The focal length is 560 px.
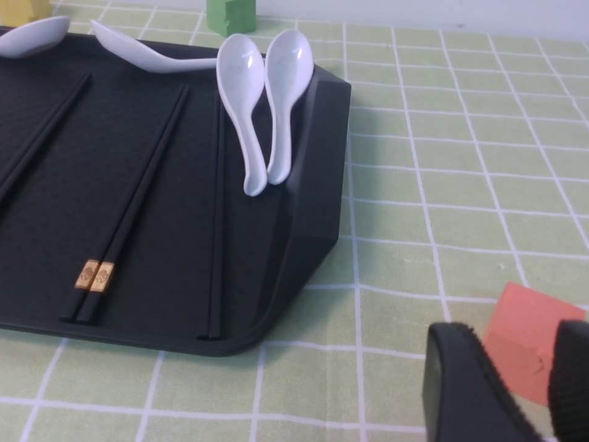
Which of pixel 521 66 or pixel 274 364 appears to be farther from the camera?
pixel 521 66

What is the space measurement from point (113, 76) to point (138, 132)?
0.100 meters

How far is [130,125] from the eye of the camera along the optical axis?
0.437 m

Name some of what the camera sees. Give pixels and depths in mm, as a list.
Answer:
- black tray (314,183): 342 mm

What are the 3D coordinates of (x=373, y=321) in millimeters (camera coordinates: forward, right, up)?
(308, 44, -56)

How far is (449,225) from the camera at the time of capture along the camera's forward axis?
378mm

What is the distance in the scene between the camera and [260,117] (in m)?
0.453

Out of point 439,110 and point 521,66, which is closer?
point 439,110

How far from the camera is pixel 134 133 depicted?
42.8 cm

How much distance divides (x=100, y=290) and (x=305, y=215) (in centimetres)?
12.1

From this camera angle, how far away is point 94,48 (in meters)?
0.523

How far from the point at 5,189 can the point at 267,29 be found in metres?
0.338

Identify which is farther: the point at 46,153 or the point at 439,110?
the point at 439,110

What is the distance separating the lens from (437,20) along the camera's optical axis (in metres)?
0.631

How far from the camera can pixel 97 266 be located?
318 mm

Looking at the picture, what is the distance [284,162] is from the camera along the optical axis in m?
0.386

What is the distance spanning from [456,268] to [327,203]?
0.302 ft

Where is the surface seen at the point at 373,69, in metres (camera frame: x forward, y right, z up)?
(0.545, 0.077, 0.147)
